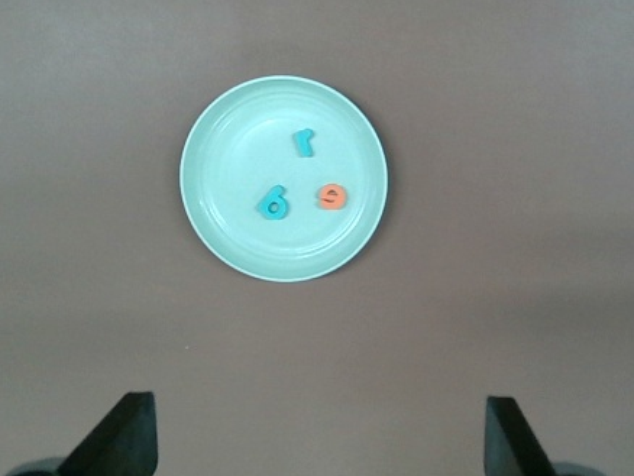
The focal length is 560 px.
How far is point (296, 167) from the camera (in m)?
0.553
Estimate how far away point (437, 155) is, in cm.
55.4
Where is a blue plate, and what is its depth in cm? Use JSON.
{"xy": [280, 138], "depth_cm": 54.8}
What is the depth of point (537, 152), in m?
0.552
